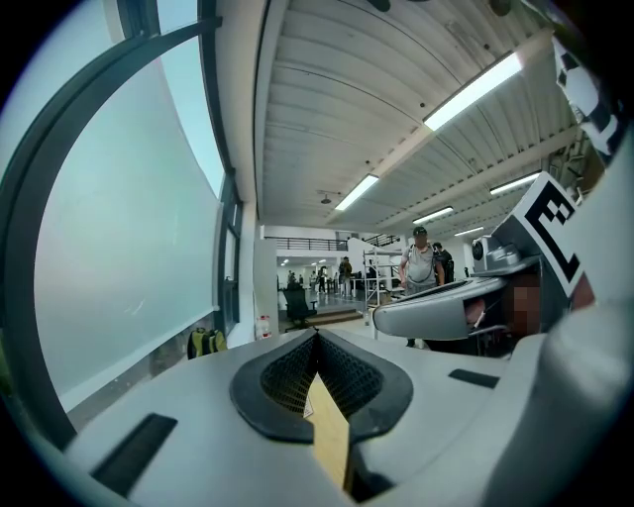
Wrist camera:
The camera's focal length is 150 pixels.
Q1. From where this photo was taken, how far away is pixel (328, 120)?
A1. 1.38 m

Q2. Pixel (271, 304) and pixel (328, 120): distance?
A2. 2.79 m

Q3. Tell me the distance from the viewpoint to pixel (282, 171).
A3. 2.30 m

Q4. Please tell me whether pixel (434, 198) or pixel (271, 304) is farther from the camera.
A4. pixel (434, 198)

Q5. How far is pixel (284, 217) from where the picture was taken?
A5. 3.95 m

